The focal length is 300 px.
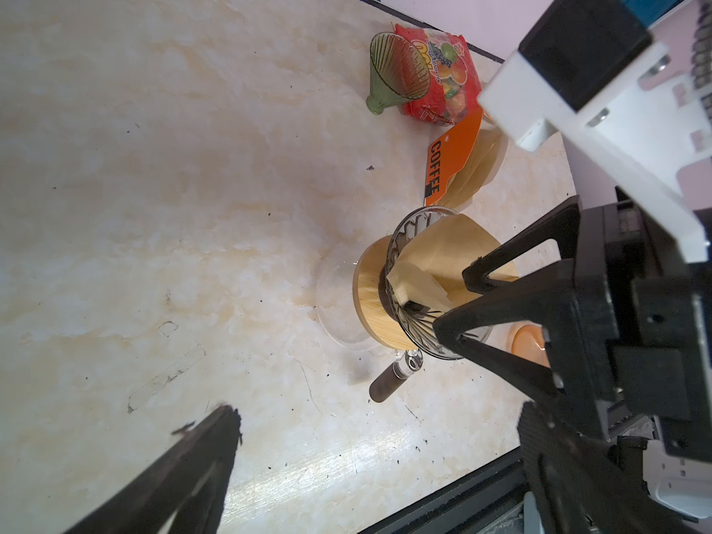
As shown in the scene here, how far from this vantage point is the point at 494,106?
107 mm

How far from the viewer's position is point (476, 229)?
222 mm

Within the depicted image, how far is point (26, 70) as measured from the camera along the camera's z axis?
289 mm

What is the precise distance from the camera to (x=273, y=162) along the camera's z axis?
37.2 cm

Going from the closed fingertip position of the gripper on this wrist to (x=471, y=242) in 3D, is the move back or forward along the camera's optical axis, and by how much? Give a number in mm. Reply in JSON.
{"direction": "forward", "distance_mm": 124}

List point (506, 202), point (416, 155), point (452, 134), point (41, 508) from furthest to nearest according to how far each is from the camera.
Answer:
1. point (506, 202)
2. point (416, 155)
3. point (452, 134)
4. point (41, 508)

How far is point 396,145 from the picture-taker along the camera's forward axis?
463 mm

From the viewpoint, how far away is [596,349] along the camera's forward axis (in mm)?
98

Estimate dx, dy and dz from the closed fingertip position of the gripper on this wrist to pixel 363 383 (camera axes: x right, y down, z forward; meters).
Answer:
(0.005, 0.085, 0.273)

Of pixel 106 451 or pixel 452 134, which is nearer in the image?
pixel 106 451

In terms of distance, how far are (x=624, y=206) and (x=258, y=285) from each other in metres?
0.32

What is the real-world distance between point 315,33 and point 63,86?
307mm

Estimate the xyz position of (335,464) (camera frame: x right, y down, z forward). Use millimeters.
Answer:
(-21, 202, 338)

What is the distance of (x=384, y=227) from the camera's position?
42.3 centimetres

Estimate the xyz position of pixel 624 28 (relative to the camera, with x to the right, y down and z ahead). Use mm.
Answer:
(81, -68, 81)

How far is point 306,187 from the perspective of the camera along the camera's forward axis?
0.39 metres

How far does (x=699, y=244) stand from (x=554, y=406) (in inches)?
2.99

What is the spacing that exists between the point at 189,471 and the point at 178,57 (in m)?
0.42

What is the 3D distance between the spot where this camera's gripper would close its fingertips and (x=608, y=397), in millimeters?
85

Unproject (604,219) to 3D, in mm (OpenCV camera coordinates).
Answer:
(108, -19, 120)

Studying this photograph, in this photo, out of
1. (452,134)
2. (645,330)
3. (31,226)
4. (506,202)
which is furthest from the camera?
(506,202)

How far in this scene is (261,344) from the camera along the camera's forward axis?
0.33m

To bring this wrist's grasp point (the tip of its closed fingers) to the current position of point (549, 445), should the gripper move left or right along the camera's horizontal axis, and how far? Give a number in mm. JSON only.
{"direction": "right", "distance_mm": 45}

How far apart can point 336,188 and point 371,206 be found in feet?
0.18

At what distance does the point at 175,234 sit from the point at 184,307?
0.07 metres

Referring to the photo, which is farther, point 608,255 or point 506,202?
point 506,202

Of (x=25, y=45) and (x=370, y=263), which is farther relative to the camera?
(x=25, y=45)
